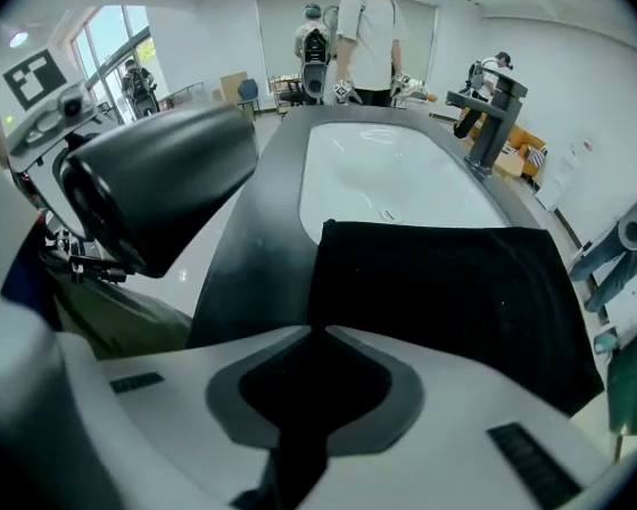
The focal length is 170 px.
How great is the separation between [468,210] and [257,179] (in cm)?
32.9

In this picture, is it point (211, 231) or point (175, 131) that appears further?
point (211, 231)

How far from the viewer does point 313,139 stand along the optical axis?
0.327 m

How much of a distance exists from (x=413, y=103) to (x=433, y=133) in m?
3.988

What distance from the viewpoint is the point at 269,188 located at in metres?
0.217

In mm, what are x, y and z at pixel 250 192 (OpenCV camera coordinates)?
(-92, -83, 213)

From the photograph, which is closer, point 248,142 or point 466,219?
point 248,142

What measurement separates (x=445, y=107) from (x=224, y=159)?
4.957 metres

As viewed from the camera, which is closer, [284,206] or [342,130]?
[284,206]

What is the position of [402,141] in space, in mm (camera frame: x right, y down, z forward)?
(201, -269, 335)

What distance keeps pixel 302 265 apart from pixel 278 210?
0.081m

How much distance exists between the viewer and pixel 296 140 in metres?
0.311

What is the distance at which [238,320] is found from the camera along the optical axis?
0.125m

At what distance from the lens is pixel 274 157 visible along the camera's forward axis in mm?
268

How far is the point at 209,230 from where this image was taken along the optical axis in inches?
59.23

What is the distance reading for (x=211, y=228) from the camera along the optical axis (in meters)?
1.516

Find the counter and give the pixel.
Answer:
[394, 178]

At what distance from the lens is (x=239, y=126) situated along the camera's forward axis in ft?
0.286
